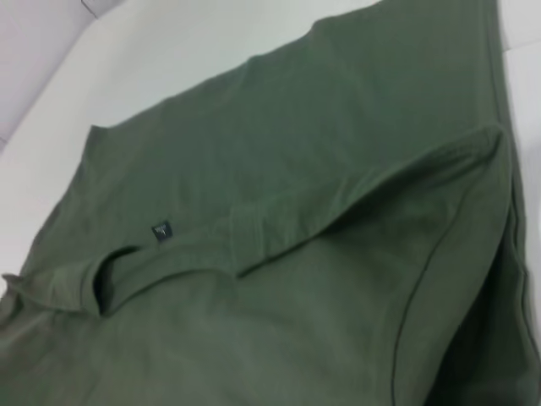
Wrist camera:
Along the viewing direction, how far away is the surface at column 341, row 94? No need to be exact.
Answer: The surface at column 341, row 94 sits about 43 centimeters away.
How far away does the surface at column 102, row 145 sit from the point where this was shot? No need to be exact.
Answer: The camera is 67 centimeters from the surface at column 102, row 145.
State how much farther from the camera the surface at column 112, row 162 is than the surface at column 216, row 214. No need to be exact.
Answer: About 19 centimeters further away.
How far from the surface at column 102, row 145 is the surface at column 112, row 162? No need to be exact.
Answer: About 6 centimeters apart.
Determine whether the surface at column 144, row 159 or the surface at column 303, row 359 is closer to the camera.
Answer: Closer: the surface at column 303, row 359
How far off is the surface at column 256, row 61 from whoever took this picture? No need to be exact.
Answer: 56 centimeters or so.
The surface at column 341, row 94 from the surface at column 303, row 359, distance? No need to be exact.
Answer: They're about 23 centimeters apart.
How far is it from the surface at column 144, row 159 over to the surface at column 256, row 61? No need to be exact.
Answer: About 17 centimeters apart.
